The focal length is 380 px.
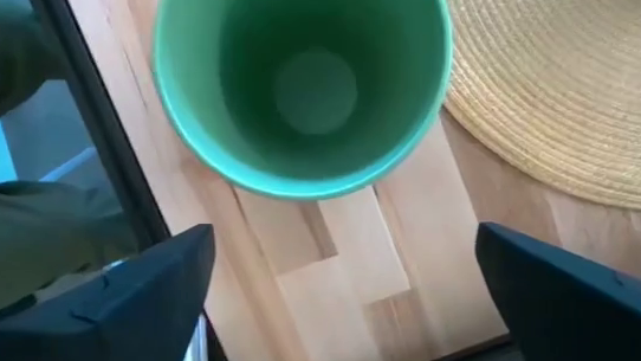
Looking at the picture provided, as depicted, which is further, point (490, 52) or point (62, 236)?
point (62, 236)

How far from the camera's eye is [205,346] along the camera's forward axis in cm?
23.9

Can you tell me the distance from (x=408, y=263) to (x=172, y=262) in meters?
0.192

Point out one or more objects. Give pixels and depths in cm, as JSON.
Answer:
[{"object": "green cup", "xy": [303, 71], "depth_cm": 23.1}]

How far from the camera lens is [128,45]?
0.757 feet

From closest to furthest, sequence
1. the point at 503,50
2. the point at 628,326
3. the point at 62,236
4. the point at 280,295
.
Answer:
the point at 628,326 < the point at 503,50 < the point at 280,295 < the point at 62,236

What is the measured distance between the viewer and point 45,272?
1.741 ft

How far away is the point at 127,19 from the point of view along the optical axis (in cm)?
22.9

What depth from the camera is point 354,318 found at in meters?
0.253

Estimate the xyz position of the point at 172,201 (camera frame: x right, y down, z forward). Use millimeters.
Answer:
(-95, 14, 243)

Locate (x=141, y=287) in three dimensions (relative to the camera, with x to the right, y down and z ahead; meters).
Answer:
(-0.033, 0.019, 0.069)

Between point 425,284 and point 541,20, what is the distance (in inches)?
6.90

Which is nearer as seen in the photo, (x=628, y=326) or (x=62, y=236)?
(x=628, y=326)

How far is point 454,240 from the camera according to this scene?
0.803 feet

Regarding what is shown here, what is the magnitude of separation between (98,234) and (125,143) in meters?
0.398

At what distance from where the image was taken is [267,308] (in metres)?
0.252

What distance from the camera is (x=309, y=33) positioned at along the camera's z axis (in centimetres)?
21.2

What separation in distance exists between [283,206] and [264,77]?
0.080 meters
